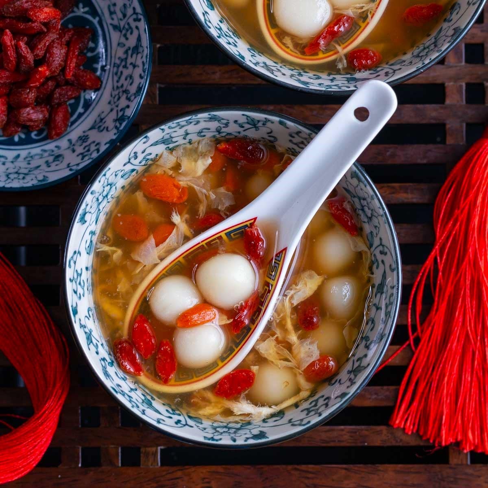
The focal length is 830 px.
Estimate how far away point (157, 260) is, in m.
0.30
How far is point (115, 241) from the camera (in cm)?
30.1
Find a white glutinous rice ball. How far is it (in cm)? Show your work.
Location: (226, 280)
Endpoints: (197, 284), (255, 275)
Apparent span = √((255 - 197)² + (284 - 275)²) = 59 px
Physical span ≈ 2.1 cm
Depth = focal length × physical span / apparent span = 830 × 2.1 / 59 = 29.5 cm
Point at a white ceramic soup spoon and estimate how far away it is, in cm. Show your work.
Location: (282, 219)
Endpoints: (153, 388), (384, 83)
Apparent span = √((384 - 153)² + (388 - 83)²) = 383 px
Physical span ≈ 13.4 cm
Depth = focal length × physical span / apparent span = 830 × 13.4 / 383 = 29.0 cm
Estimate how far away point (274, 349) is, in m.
0.30
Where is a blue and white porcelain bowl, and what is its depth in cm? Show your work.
Location: (171, 412)
Endpoints: (96, 176), (359, 391)
Apparent span = √((359 - 96)² + (391 - 176)²) = 340 px
Physical span ≈ 11.7 cm
Depth = focal length × physical span / apparent span = 830 × 11.7 / 340 = 28.6 cm
